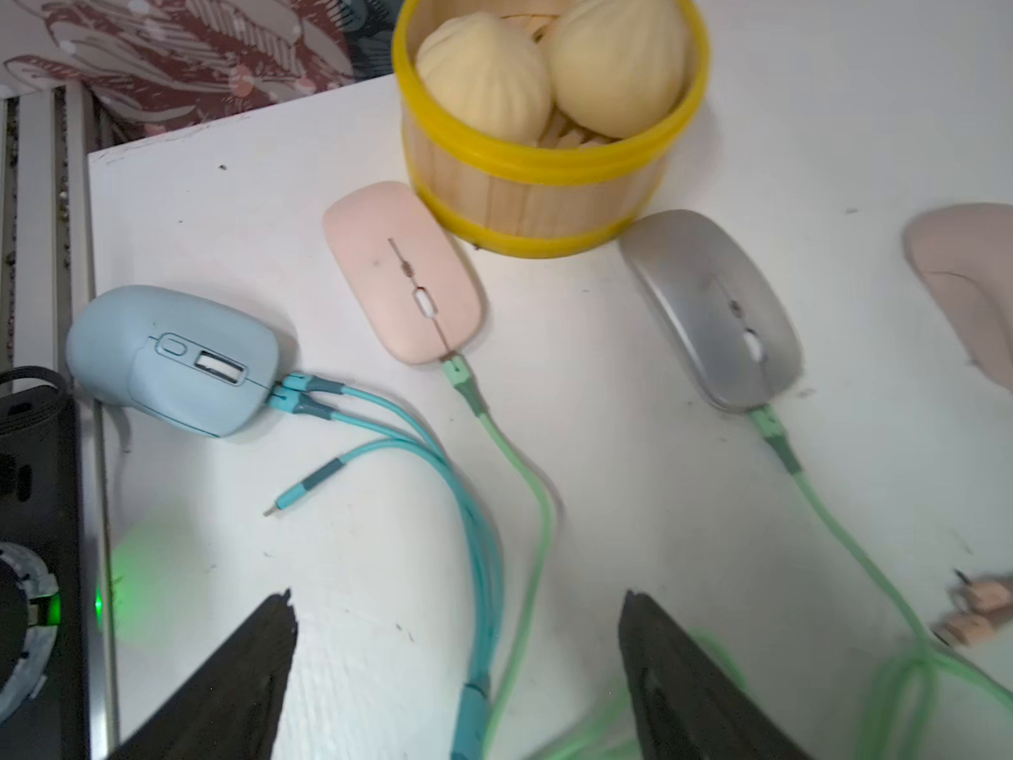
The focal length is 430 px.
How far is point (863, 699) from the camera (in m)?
0.18
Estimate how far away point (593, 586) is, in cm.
18.9
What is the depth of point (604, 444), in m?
0.21
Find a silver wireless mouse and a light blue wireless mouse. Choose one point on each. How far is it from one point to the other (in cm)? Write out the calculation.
Silver wireless mouse: pixel (703, 283), depth ~ 22.3 cm
Light blue wireless mouse: pixel (173, 354), depth ~ 20.4 cm
Offset across the image ~ 26.3 cm
Depth offset = 22.3 - 20.4 = 1.9 cm
Total distance = sqrt(offset across the image**2 + depth offset**2) = sqrt(26.3**2 + 1.9**2) = 26.4 cm
